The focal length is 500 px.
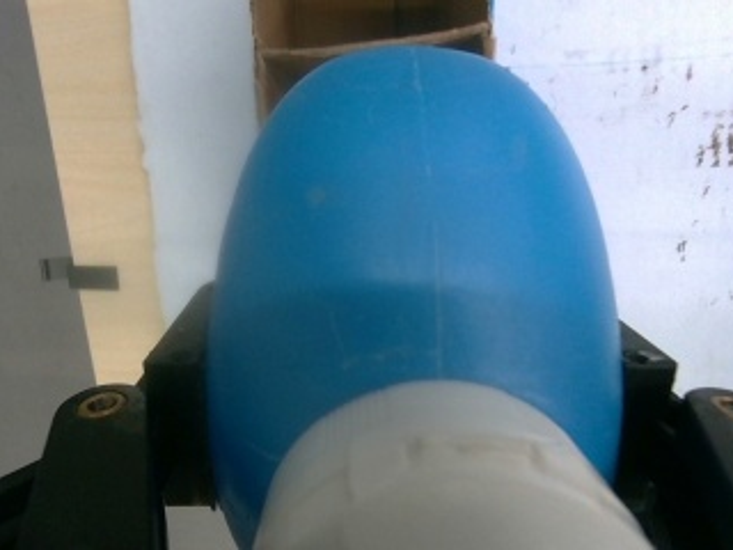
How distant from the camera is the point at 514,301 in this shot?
0.069 meters

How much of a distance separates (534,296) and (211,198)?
35.8 cm

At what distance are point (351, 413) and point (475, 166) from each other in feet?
0.126

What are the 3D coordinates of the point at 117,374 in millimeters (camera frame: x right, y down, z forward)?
(-230, 92, 444)

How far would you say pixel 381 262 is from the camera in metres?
0.068

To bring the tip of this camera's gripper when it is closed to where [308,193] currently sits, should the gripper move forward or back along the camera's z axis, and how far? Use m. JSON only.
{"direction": "back", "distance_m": 0.042}

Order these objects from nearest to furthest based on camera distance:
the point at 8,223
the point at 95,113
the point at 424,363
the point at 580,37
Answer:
the point at 424,363 < the point at 580,37 < the point at 95,113 < the point at 8,223

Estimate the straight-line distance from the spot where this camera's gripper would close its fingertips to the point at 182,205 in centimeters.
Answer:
32.2

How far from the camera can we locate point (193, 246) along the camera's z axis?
40.0 cm

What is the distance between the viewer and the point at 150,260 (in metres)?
0.414

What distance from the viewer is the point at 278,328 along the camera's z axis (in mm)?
69

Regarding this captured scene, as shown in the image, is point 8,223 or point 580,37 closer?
point 580,37

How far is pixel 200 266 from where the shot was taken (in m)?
0.405

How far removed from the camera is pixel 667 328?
415 mm

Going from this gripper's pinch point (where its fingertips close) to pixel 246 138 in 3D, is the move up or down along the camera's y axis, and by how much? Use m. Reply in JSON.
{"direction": "up", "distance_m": 0.113}

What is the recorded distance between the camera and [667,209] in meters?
0.390

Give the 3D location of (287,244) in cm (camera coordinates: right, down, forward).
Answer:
(-1.1, -0.4, 7.1)

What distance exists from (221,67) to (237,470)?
14.11 inches

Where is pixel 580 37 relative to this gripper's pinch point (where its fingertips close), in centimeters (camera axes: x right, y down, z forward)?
(14.8, -17.5, 24.5)

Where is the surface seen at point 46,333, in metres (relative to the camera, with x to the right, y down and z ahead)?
(-0.744, 0.136, 1.106)

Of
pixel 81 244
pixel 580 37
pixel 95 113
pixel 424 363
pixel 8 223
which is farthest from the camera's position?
pixel 8 223

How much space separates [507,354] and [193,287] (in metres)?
0.379

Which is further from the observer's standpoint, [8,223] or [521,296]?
[8,223]

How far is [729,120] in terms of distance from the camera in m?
0.375

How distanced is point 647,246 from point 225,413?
0.406 m

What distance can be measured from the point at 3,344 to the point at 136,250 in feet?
3.230

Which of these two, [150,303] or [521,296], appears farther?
[150,303]
